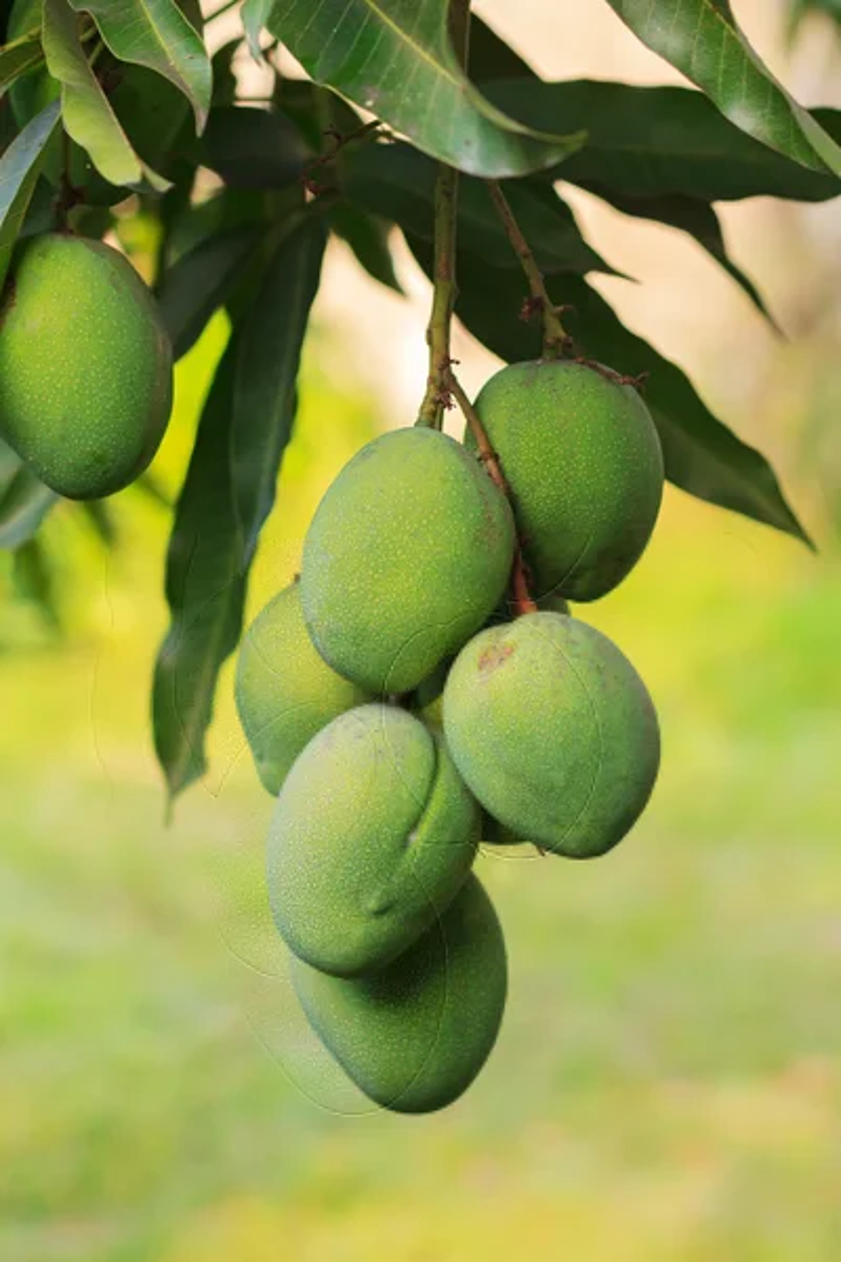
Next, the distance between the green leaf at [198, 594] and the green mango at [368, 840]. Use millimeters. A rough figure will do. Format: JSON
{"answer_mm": 212}
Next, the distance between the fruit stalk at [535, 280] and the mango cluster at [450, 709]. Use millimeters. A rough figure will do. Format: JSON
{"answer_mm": 213}
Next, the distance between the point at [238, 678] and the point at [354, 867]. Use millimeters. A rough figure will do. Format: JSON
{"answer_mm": 112}
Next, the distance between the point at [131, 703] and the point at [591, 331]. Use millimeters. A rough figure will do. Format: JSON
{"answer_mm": 277}
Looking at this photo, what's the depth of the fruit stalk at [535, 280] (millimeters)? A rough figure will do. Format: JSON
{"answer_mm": 1190}
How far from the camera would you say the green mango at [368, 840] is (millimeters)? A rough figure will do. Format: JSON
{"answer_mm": 1055}
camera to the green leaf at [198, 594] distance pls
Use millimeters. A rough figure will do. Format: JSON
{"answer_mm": 1231}
